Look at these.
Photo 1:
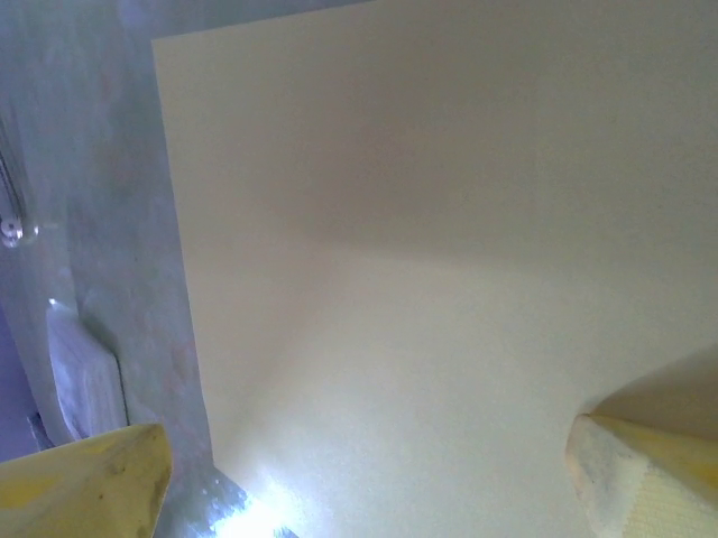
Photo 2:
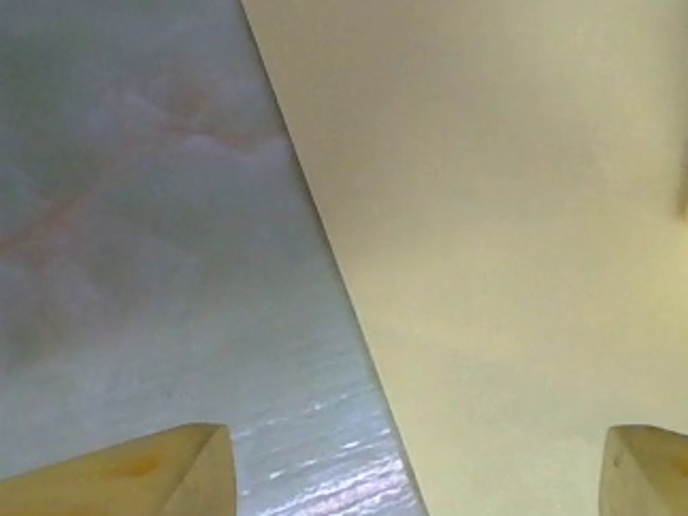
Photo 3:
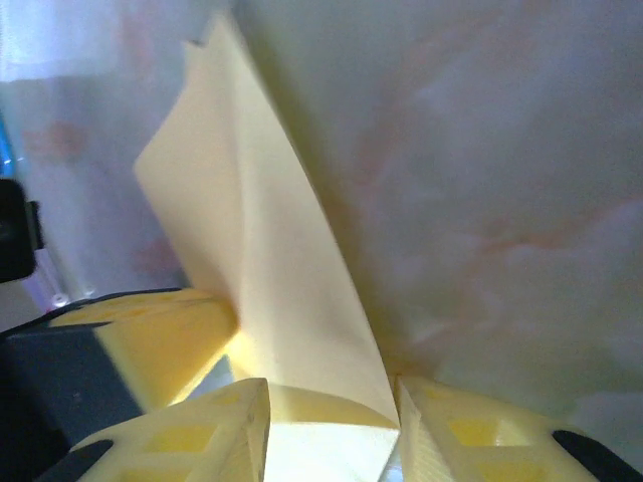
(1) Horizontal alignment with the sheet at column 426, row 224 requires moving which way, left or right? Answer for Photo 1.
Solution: right
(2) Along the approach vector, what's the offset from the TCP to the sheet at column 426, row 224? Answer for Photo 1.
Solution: 1.1 inches
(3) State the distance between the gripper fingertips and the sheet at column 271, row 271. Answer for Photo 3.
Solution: 1.6 inches
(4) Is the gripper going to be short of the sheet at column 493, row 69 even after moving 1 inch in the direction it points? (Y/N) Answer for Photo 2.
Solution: Y
